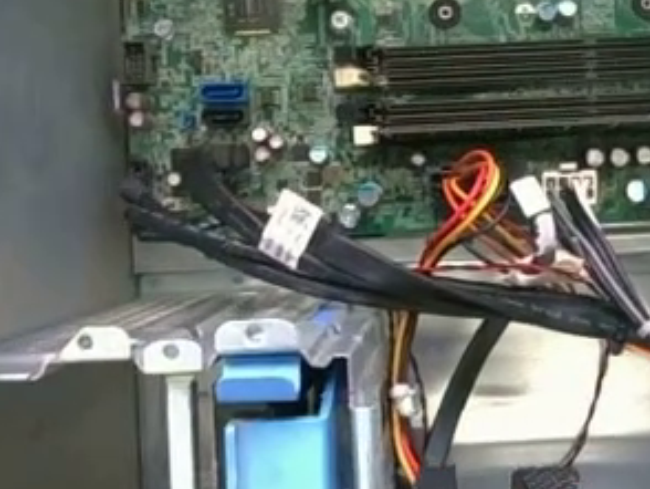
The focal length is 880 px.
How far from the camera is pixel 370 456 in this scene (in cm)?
20.0

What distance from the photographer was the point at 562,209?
0.282 meters

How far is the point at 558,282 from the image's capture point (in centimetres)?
27.2

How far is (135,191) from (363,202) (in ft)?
0.259

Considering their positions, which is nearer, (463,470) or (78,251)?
(78,251)

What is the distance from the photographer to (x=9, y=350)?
0.210 meters

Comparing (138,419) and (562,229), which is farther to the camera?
(138,419)

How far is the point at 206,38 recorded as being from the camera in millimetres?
330

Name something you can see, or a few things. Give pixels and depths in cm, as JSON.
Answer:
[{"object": "carrier", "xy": [270, 463], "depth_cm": 19.1}]

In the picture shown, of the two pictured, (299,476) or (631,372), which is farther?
(631,372)

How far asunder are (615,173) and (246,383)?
18.1cm

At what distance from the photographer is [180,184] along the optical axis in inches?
12.81

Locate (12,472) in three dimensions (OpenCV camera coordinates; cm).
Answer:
(-8.4, 6.2, 25.6)

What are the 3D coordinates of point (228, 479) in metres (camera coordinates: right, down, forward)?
(-0.019, 0.049, 0.191)

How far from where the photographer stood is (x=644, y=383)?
33.3cm

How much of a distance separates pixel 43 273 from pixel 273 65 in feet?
0.371

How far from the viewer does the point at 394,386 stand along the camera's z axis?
27.1 cm

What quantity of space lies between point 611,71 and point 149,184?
17.3 cm
